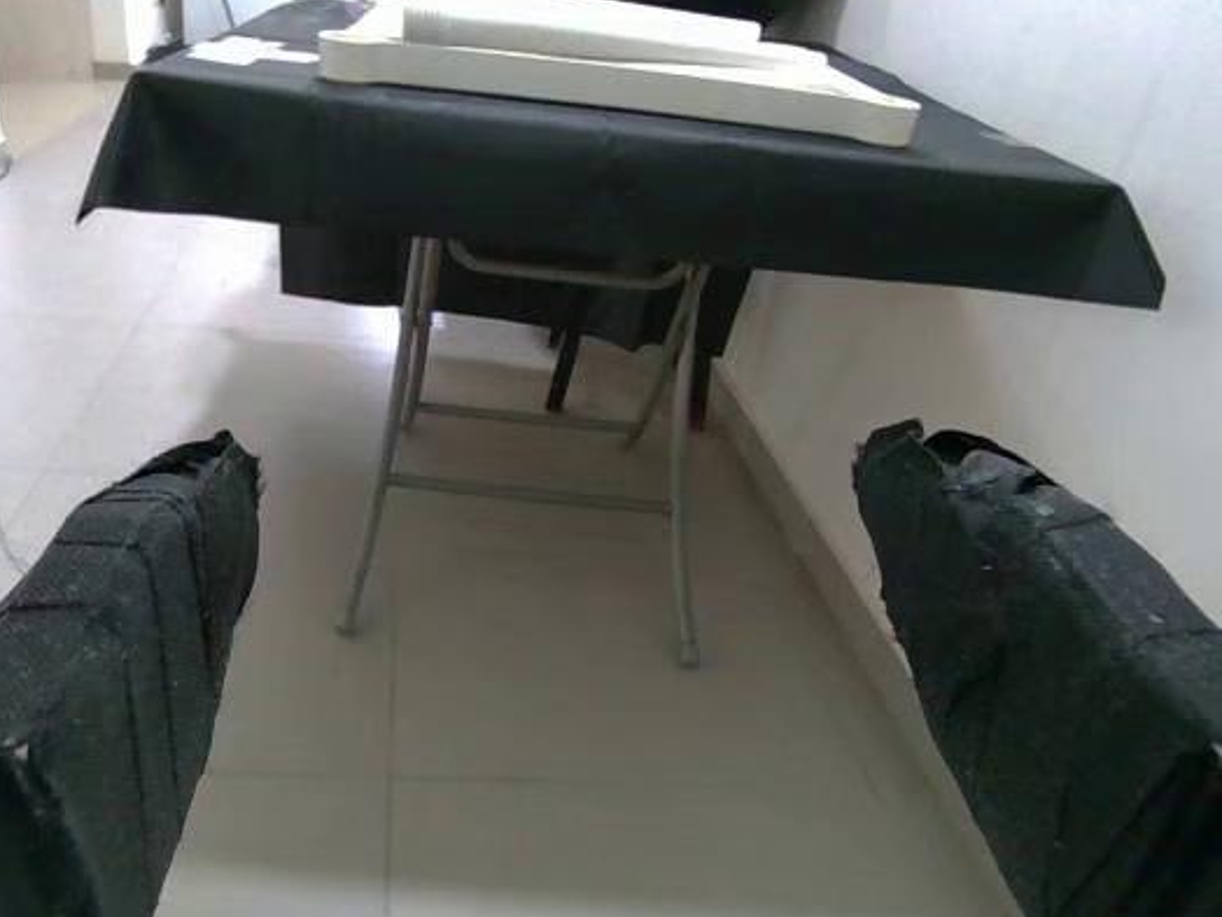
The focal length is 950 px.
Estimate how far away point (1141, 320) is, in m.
0.82
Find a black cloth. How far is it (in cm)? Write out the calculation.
Pixel: (271, 143)
Opposite edges: (119, 106), (1122, 193)
Span in pixels = sqrt((1122 - 119)^2 + (193 - 106)^2) = 1007 px
Real span ≈ 79.7 cm
Distance = focal length * real span / span in pixels = 950 * 79.7 / 1007 = 75.2 cm
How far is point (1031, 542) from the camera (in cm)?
7.6
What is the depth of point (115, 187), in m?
0.73
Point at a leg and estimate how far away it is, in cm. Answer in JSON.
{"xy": [385, 463], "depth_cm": 125.6}
